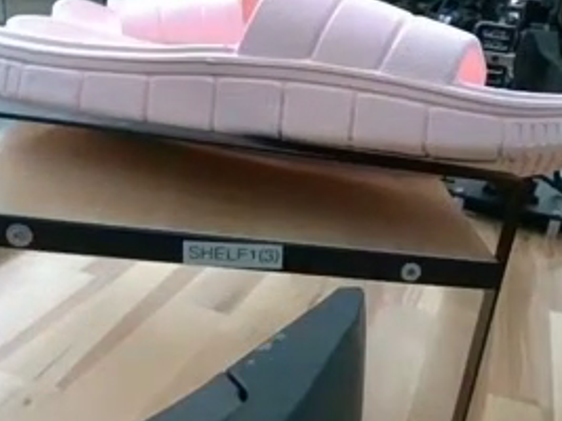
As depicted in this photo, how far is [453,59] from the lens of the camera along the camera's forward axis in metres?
0.216

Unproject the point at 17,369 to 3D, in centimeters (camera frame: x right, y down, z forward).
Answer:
(-14.0, 8.7, 41.4)

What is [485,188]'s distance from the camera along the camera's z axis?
739 millimetres

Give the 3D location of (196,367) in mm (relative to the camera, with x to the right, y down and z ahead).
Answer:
(-47, 94, 428)

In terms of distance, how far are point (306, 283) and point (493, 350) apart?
0.155 m

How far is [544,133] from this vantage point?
0.706 ft

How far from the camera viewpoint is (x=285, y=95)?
0.743 feet

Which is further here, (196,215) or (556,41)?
(556,41)

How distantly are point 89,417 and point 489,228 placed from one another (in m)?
0.467

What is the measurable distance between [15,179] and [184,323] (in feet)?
0.749

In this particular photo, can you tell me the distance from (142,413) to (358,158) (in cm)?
22.3

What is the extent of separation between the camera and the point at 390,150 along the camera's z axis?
21.9 centimetres

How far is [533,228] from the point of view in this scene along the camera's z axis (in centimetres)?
72.0

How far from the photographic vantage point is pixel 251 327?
18.80 inches

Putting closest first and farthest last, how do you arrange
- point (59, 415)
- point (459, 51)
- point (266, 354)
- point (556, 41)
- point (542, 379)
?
point (266, 354), point (459, 51), point (59, 415), point (542, 379), point (556, 41)

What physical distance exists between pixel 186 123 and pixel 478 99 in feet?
0.324

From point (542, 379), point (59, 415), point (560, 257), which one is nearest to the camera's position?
point (59, 415)

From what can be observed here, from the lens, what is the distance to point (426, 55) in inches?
8.54

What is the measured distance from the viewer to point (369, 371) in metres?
0.439

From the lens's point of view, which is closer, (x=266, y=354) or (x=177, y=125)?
(x=266, y=354)

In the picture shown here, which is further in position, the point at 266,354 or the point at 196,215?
the point at 196,215

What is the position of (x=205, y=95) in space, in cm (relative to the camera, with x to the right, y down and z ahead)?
(-2.4, -3.8, 23.7)

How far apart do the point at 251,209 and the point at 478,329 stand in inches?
3.95
